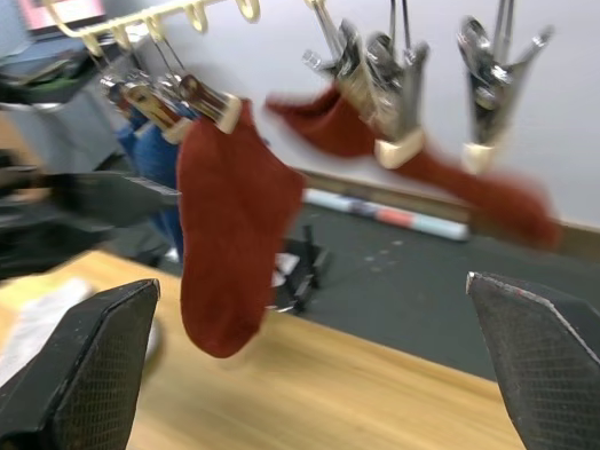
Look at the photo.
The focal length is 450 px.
From the camera's viewpoint, the closer of pixel x=214, y=447 and pixel x=143, y=207 is pixel x=143, y=207.
Relative to the camera, pixel x=559, y=448 sits at a depth of 74 mm.
Pixel x=318, y=420 sits 327 mm from the camera.
The distance between the lens and pixel x=228, y=170 is 289 mm.
A straight line from pixel x=214, y=447 to pixel x=259, y=172 would be 209 mm long.
In this image, the depth of pixel x=525, y=316 is roughly 84 mm.
